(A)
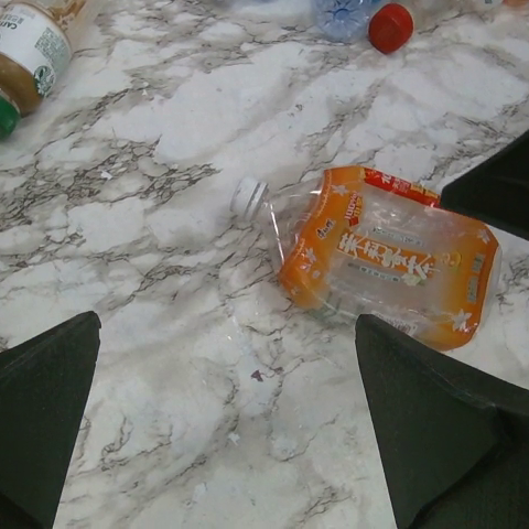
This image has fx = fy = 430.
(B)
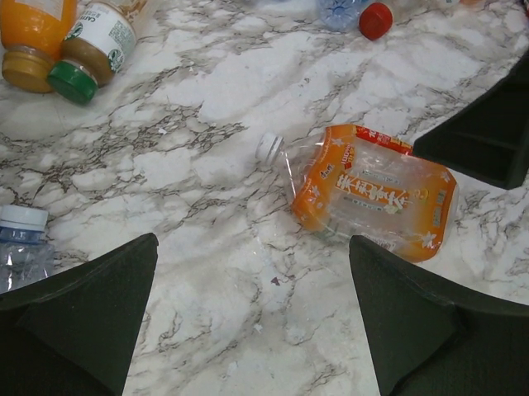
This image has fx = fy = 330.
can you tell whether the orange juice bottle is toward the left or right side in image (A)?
right
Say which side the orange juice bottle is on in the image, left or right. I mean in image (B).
right
